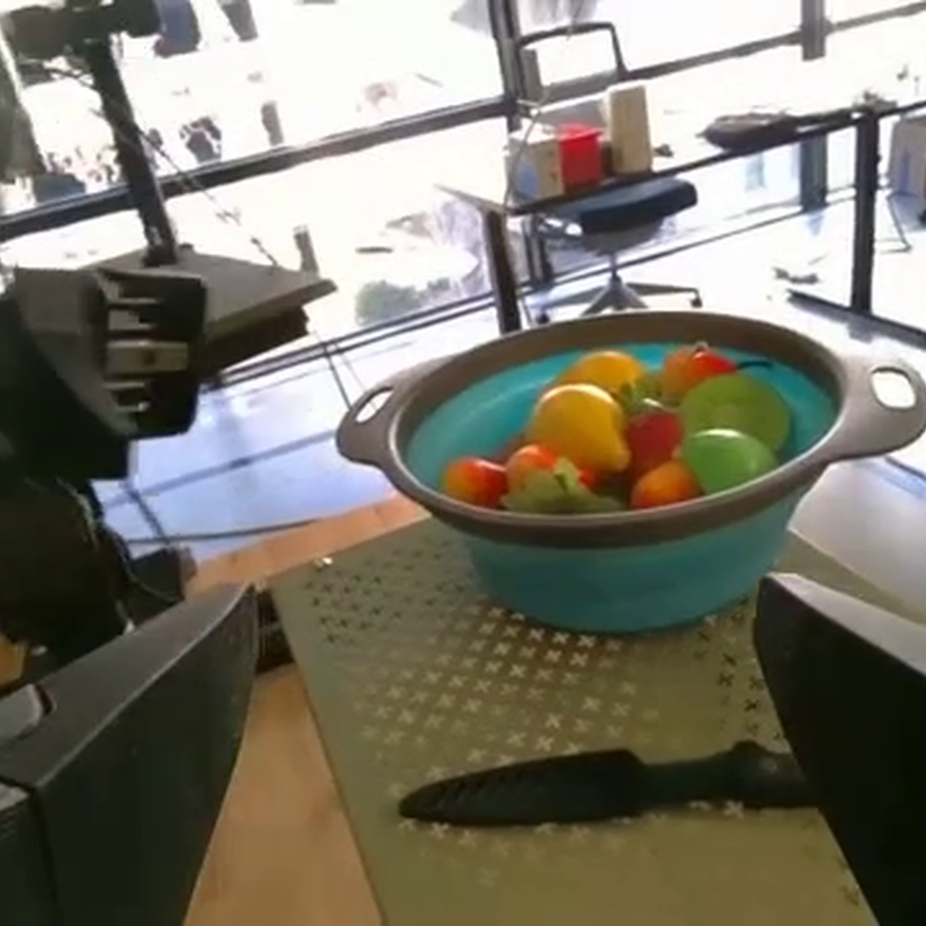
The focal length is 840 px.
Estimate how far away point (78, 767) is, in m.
0.062
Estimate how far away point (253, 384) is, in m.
3.640
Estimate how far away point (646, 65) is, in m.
3.541
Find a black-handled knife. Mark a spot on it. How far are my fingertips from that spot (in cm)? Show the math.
Where the fingertips would meet: pixel (524, 603), depth ≈ 10.9 cm
Black-handled knife: pixel (621, 778), depth ≈ 27.7 cm
Ahead = object depth − fingertip depth = 27.7 − 10.9 = 16.8 cm
Right of the fingertips ≈ 4.9 cm
Down from the fingertips ≈ 8.7 cm
Total distance = √(ahead² + right² + down²) = √(16.8² + 4.9² + 8.7²) = 19.5 cm
